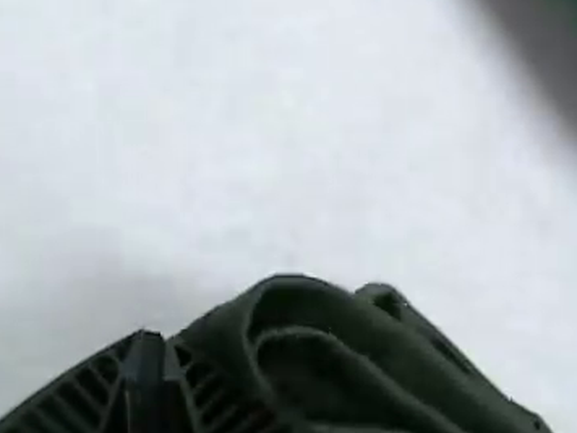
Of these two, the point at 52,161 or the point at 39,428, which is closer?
the point at 39,428

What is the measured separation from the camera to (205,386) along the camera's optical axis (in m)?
0.113

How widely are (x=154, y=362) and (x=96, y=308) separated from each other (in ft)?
0.161

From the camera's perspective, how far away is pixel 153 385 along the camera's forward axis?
11.7 cm

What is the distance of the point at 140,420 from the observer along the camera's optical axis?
11.7cm

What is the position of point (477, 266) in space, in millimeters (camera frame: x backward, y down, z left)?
(-172, 12, -42)

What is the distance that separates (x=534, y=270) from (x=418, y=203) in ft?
0.097

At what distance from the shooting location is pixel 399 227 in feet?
0.562

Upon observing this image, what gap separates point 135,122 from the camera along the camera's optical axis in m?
0.168

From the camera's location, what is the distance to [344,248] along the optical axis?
0.170m

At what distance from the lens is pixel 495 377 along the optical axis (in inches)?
6.74

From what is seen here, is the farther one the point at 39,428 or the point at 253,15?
the point at 253,15

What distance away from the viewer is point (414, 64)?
17.3 centimetres

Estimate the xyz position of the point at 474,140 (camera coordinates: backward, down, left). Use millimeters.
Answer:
(-173, -17, -41)

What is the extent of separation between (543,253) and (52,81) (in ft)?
0.389

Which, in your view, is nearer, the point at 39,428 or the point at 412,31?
the point at 39,428

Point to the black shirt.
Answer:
(394, 415)
